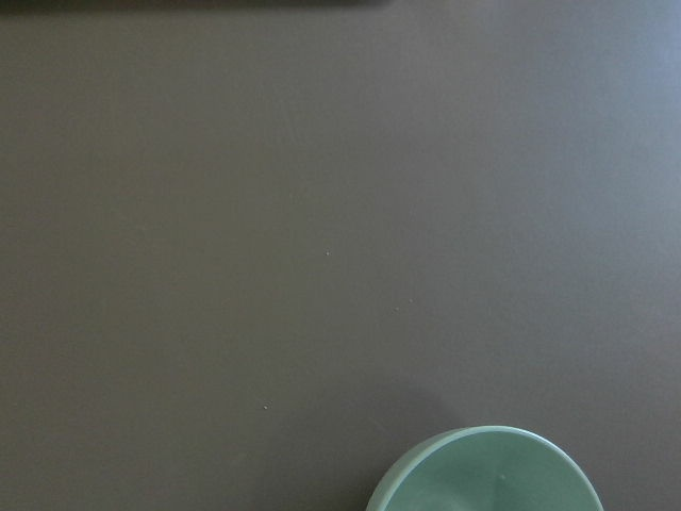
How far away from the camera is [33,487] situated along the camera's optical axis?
9.52 inches

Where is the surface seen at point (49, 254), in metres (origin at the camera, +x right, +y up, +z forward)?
(-0.154, 0.002, 0.261)

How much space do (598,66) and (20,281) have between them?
0.414 meters

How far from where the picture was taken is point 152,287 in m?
0.271

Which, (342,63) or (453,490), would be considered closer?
(453,490)

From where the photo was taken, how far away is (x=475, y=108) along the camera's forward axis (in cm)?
34.2

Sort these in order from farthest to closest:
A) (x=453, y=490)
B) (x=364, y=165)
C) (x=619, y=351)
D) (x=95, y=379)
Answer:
1. (x=619, y=351)
2. (x=364, y=165)
3. (x=453, y=490)
4. (x=95, y=379)

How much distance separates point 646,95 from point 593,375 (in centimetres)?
22.3

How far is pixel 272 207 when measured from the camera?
11.64 inches

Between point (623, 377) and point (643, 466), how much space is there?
5.9cm

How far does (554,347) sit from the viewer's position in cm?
32.6

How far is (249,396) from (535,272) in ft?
0.663

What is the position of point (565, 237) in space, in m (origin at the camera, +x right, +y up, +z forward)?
(0.155, 0.014, 0.343)

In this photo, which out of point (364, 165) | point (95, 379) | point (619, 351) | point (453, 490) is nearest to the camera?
point (95, 379)

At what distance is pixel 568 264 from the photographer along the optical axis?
340 millimetres

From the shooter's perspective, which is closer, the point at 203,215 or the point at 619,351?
the point at 203,215

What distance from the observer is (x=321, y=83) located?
12.48 inches

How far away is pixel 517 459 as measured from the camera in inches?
10.53

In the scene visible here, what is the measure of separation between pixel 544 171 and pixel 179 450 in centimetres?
29.3

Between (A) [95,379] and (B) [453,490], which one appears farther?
(B) [453,490]

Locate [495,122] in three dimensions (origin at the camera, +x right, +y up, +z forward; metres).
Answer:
(0.107, 0.094, 0.344)

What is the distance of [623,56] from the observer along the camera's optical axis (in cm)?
38.4

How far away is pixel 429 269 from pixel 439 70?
140 mm
